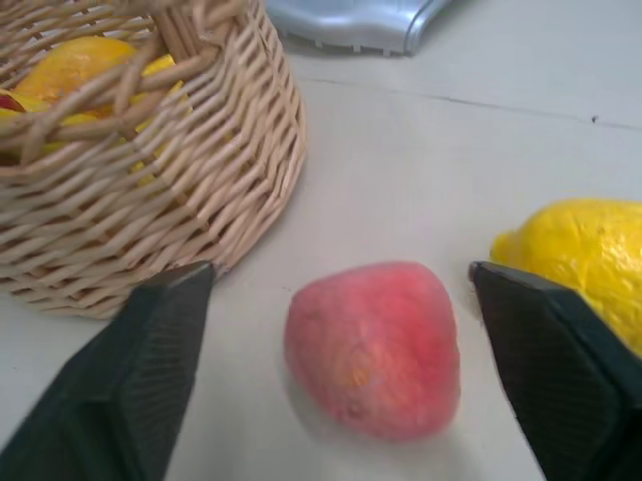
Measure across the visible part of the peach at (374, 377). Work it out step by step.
Real size ≈ 5.5 cm
Edges: (363, 266), (380, 438)
Size in pixels = √((380 - 363)² + (438 - 266)²) = 173 px
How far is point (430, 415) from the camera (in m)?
0.108
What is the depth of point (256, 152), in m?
0.175
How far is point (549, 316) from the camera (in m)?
0.069
